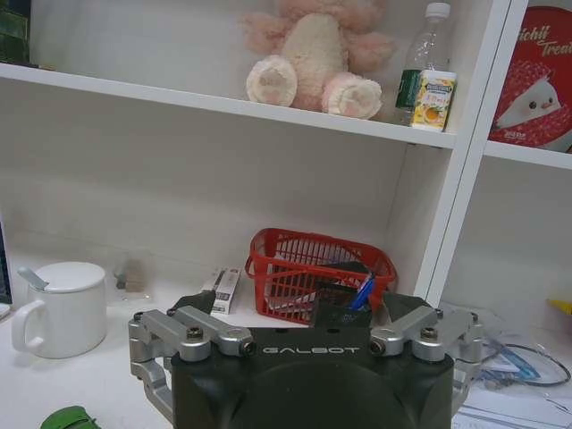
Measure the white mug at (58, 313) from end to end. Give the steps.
Actual size: about 12.1 cm
Edges: (58, 263), (58, 357)
Size in pixels = 357 - 263 = 94 px
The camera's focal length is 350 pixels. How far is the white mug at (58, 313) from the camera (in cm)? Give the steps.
Depth = focal length * actual size / size in pixels = 350 * 12.1 / 94 = 45.1 cm
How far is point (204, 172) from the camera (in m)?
0.726
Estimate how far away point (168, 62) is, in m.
0.680
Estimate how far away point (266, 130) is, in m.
0.692
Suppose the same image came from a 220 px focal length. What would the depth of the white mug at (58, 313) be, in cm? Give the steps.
Depth = focal length * actual size / size in pixels = 220 * 12.1 / 94 = 28.3 cm
